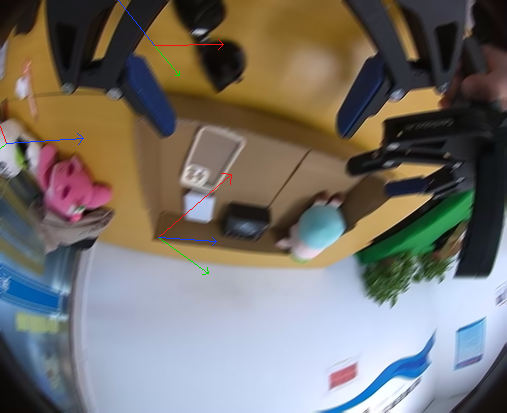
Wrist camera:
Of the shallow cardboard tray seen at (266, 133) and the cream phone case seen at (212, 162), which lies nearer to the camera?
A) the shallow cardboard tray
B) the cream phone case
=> A) the shallow cardboard tray
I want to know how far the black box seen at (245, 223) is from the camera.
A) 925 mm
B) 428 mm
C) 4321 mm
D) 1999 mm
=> B) 428 mm
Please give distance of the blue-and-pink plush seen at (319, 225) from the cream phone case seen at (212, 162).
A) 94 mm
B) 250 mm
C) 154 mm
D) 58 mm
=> B) 250 mm
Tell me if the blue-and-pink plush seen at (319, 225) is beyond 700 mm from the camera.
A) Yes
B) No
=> B) No
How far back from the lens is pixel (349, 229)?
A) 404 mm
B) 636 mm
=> A) 404 mm
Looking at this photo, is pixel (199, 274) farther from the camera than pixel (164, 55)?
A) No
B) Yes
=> B) Yes
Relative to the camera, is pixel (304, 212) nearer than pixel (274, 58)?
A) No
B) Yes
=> A) No
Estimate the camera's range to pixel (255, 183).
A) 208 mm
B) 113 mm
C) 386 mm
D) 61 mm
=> C) 386 mm
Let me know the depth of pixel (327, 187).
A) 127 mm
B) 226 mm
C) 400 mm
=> C) 400 mm
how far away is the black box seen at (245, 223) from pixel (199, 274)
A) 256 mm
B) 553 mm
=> B) 553 mm
